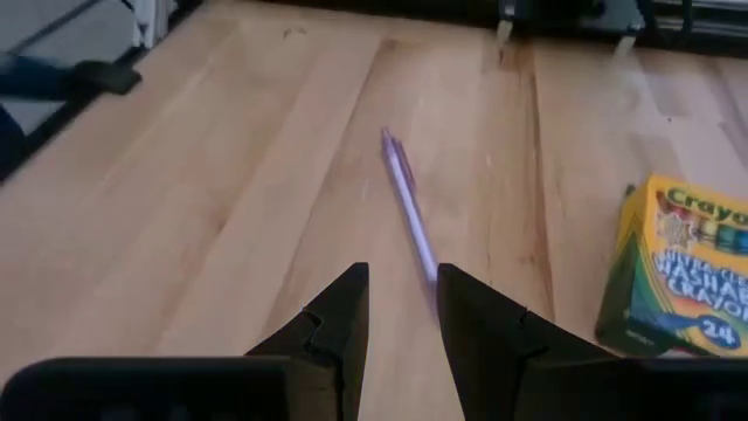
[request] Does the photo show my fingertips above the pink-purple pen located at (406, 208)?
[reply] no
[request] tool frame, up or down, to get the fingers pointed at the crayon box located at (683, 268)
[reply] down
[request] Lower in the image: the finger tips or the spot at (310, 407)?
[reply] the spot at (310, 407)
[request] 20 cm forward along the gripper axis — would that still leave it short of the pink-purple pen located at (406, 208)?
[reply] no
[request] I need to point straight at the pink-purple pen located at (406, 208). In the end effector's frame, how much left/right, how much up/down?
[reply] right 1.0 cm, down 2.1 cm
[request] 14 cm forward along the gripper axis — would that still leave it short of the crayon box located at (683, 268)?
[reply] no
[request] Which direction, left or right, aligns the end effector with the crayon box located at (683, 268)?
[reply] right
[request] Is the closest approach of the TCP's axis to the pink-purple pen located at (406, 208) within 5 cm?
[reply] yes
